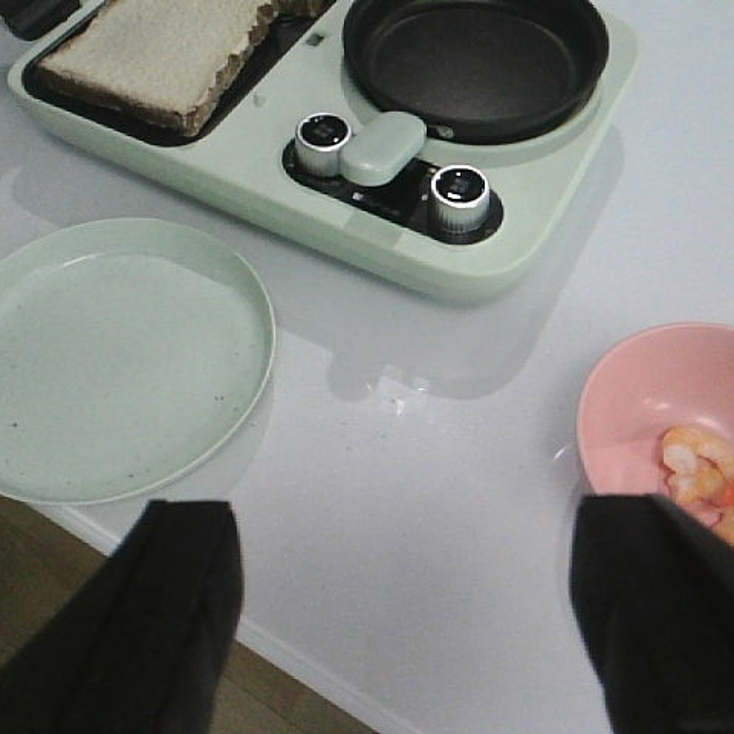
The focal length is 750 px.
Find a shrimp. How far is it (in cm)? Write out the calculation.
Position in the image: (708, 473)
Edges: (705, 430), (705, 499)
Apparent size = 499 - 430 = 69 px
Physical size ≈ 3.7 cm
Distance = focal length · physical size / apparent size = 750 · 3.7 / 69 = 40.2 cm
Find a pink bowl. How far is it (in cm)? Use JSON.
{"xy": [728, 381], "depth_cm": 38.9}
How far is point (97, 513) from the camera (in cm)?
37.9
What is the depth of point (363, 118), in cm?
45.9
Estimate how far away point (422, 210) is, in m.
0.418
